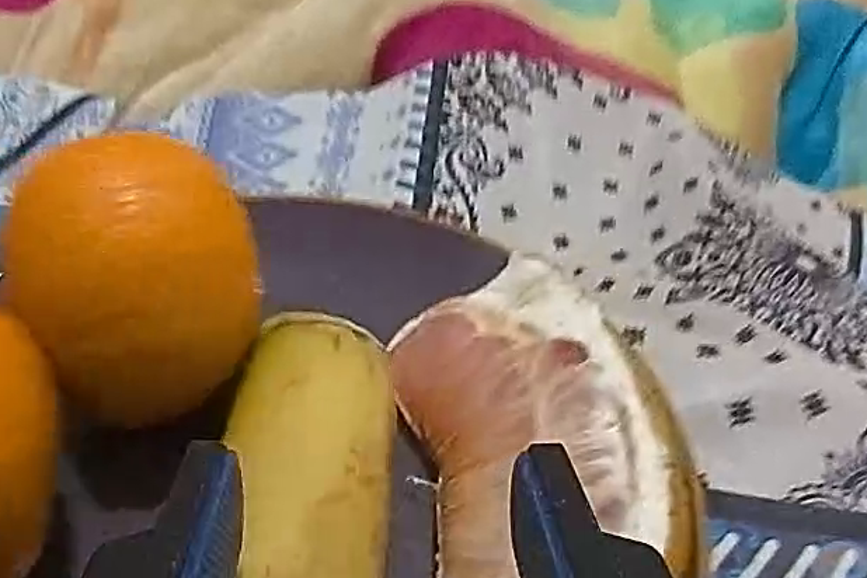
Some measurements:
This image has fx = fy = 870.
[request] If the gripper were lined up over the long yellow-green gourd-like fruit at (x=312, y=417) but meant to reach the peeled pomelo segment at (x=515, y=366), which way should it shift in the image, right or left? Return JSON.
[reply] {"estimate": "right"}
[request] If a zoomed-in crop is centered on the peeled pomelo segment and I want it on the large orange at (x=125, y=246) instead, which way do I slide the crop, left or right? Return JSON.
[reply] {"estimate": "left"}
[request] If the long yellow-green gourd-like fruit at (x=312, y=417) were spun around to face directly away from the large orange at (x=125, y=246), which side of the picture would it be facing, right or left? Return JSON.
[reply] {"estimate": "right"}
